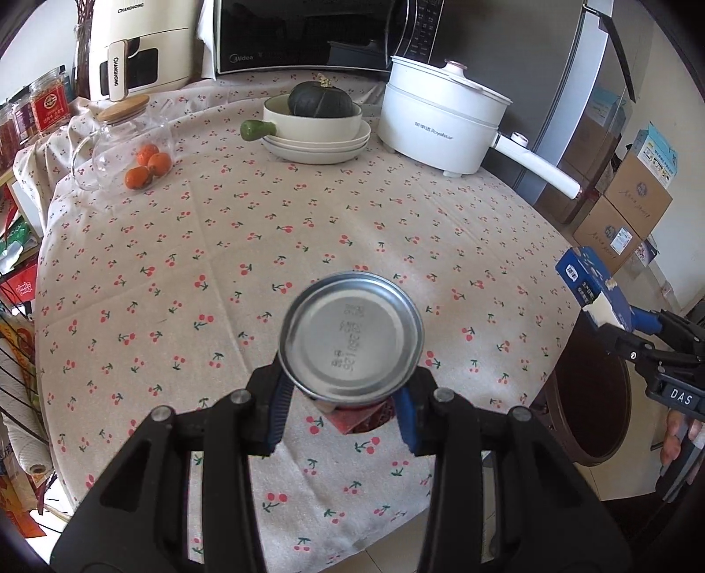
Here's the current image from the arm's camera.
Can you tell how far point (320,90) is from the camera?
320 mm.
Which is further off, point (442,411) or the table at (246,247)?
The table at (246,247).
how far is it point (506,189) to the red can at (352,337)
531 mm.
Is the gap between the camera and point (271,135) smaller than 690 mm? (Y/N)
Y.
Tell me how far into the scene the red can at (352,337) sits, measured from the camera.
91 mm.
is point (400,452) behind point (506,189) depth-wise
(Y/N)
N.
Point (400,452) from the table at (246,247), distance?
228 mm.
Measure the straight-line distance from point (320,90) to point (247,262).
270 mm.
